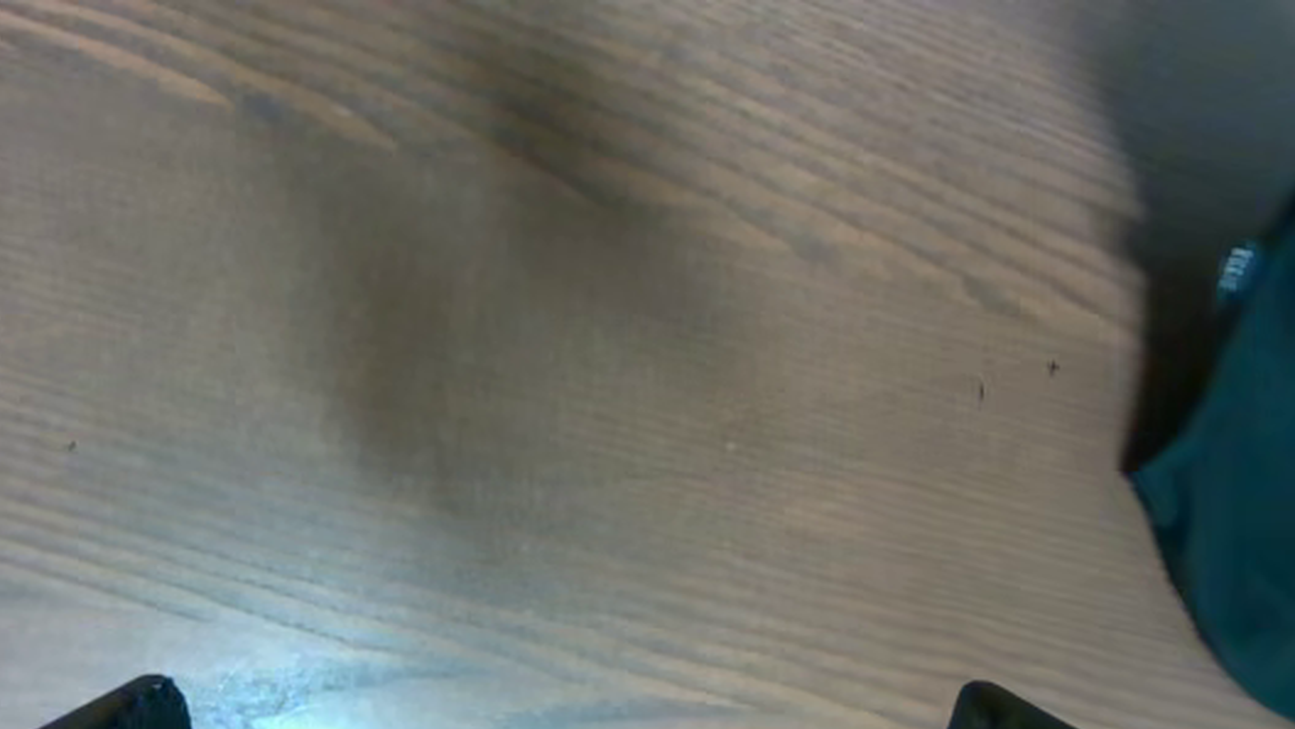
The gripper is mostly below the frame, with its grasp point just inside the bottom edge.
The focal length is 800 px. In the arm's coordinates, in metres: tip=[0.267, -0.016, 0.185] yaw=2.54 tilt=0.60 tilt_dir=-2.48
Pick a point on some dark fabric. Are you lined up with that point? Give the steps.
Dark fabric: pixel (1232, 487)
Where the gripper would land, going straight down: (439, 598)
Error right in the image ≈ 0.330 m
Error up in the image ≈ 0.046 m
Image right, in the arm's axes = (cos(yaw), sin(yaw)) = (cos(2.54), sin(2.54)) = (-0.824, 0.566)
Image up, in the arm's axes = (-sin(yaw), cos(yaw)) = (-0.566, -0.824)
Move = error right * image right + error up * image up = 0.330 * (-0.824, 0.566) + 0.046 * (-0.566, -0.824) = (-0.298, 0.149) m
New position = tip + move = (0.267, -0.016) + (-0.298, 0.149) = (-0.031, 0.133) m
Length of the move = sqrt((-0.298)^2 + 0.149^2) = 0.333 m
Lined up (within 0.02 m)? 0.333 >= 0.02, so no
